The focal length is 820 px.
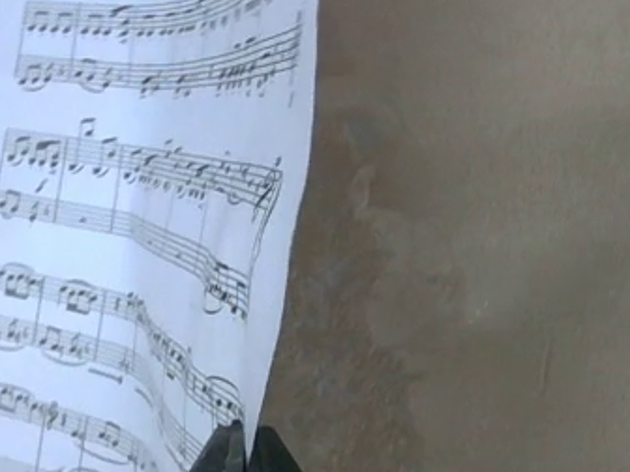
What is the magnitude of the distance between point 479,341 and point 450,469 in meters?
0.035

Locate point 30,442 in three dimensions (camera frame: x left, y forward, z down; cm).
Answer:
(9.1, 25.4, 6.6)

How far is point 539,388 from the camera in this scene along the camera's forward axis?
211mm

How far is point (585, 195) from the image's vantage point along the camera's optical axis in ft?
0.686

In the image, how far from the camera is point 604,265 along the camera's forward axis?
207mm

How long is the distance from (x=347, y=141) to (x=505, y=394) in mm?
80

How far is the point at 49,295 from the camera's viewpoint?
10.01 inches

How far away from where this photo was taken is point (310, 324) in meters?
0.230

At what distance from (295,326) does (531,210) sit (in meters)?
0.071

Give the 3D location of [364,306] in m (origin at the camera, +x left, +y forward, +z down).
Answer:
(-0.013, 0.225, 0.019)

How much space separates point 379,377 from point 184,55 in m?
0.105

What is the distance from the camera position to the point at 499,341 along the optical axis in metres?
0.214

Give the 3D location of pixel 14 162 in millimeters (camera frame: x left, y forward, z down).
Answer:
(99, 260, -24)

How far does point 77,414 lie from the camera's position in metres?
0.248

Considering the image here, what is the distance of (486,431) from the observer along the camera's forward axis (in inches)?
8.43

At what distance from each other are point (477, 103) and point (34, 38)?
142 mm

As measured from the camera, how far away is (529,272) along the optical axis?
212mm

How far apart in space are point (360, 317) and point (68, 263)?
3.75 inches

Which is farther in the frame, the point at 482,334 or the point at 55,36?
the point at 55,36

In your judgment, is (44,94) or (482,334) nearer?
(482,334)

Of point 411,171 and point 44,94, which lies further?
point 44,94
